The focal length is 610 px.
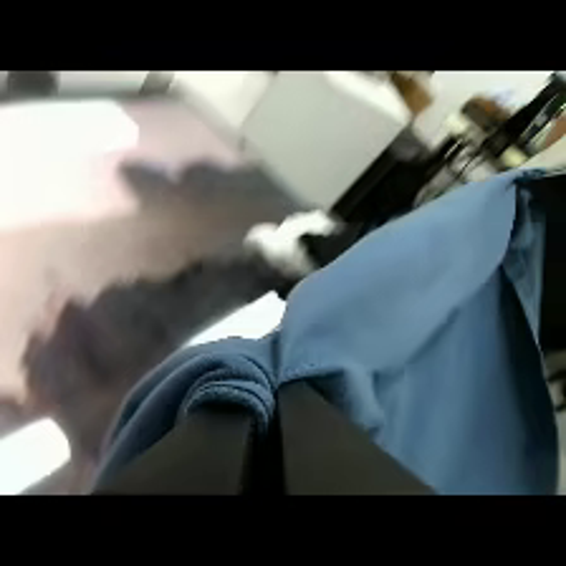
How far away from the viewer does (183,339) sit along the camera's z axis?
0.81 meters

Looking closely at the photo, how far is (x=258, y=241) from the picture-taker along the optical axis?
1008 mm
